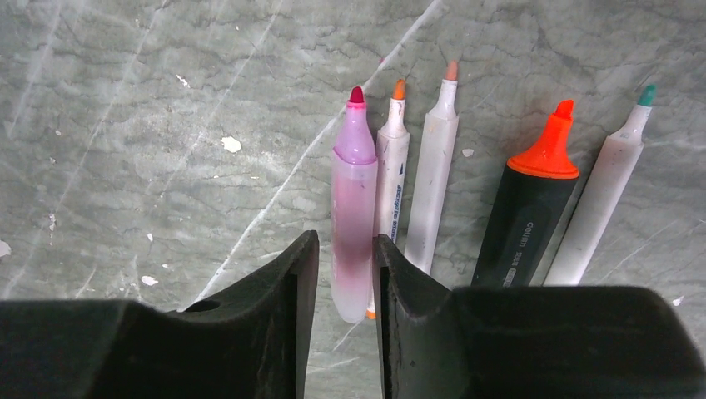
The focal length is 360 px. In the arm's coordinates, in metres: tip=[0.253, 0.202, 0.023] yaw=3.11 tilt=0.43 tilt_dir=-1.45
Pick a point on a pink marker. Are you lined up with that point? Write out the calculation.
Pink marker: at (354, 160)
Where the gripper would land: (345, 243)
Error right in the image ≈ 0.006 m
Error up in the image ≈ 0.041 m
Image right, in the arm's axes = (cos(yaw), sin(yaw)) = (cos(3.11), sin(3.11)) = (-1.000, 0.032)
Image up, in the arm's axes = (-sin(yaw), cos(yaw)) = (-0.032, -1.000)
Move = error right · image right + error up · image up = 0.006 · (-1.000, 0.032) + 0.041 · (-0.032, -1.000) = (-0.007, -0.041) m
Target = tip + move = (0.253, 0.202) + (-0.007, -0.041) = (0.246, 0.161) m
Length of the move = √((-0.007)² + (-0.041)²) = 0.042 m
Lined up (within 0.02 m)? 0.042 ≥ 0.02, so no
